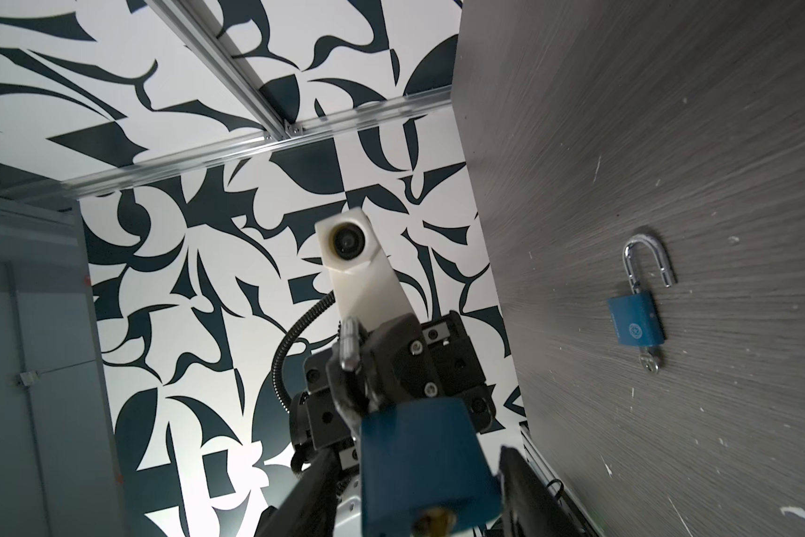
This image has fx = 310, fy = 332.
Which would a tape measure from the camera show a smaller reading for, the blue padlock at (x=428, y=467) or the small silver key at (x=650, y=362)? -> the blue padlock
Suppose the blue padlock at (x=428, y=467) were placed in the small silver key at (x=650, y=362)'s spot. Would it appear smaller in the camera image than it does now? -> yes
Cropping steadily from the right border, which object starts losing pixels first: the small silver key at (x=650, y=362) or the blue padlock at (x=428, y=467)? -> the small silver key
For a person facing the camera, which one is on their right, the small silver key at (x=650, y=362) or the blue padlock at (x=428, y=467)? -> the blue padlock
